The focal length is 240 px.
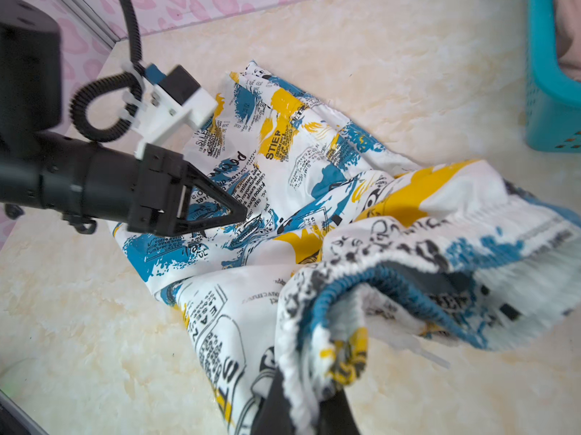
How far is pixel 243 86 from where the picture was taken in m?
0.376

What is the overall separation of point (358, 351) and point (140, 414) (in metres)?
0.350

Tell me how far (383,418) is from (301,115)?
30.7 cm

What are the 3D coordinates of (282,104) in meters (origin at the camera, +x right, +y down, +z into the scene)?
(-0.010, -0.142, 0.326)

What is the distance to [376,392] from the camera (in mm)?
214

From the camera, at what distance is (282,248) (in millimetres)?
231

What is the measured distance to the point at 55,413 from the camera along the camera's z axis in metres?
0.347

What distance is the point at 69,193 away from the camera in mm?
177

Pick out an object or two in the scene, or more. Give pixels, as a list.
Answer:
- bunched elastic waistband [374, 278]

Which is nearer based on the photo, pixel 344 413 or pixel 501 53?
pixel 344 413

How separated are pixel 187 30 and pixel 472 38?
548 mm

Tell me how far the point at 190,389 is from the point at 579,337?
1.187 feet

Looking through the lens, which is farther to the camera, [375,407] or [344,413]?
[375,407]

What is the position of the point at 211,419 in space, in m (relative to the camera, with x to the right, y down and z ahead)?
(-0.082, 0.199, 0.263)

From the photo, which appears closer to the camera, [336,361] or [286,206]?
[336,361]

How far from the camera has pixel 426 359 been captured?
0.206 m

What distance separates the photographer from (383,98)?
30.5cm

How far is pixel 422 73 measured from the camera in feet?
0.967
